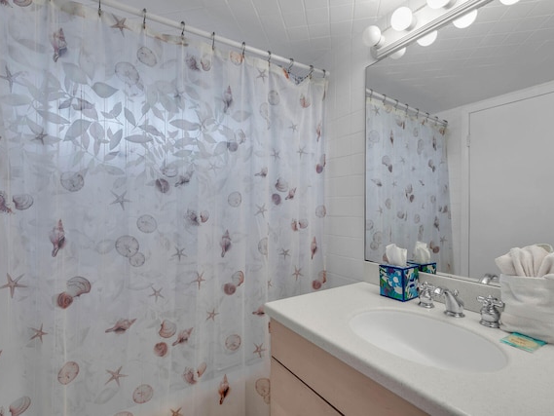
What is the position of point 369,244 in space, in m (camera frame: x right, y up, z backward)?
(0.50, -0.20, -1.44)

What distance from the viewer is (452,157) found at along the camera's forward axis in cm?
108

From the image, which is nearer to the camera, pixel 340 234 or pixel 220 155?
pixel 220 155

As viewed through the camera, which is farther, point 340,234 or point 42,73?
point 340,234

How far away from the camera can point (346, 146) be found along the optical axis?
1.59 metres

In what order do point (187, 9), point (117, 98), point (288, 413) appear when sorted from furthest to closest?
point (187, 9) > point (117, 98) > point (288, 413)

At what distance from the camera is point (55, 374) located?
1.04m

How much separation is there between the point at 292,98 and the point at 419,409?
58.6 inches

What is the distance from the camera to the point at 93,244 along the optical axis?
1109 mm

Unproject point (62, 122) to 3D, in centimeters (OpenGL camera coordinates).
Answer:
(-82, 33, -106)

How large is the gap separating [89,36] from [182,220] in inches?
32.6

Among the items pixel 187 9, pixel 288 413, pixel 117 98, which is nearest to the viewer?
pixel 288 413

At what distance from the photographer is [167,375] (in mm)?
1224

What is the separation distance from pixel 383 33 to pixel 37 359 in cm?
204

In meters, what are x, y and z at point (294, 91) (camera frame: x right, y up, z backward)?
(0.11, 0.69, -1.58)

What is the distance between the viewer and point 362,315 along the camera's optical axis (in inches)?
39.8

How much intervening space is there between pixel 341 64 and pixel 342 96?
195 millimetres

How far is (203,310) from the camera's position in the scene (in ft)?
4.32

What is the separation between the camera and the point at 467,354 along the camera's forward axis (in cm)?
81

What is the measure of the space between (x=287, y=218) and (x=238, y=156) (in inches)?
18.1

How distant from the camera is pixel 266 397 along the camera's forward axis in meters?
1.43

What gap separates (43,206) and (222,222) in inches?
27.2

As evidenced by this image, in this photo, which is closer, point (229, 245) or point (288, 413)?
point (288, 413)
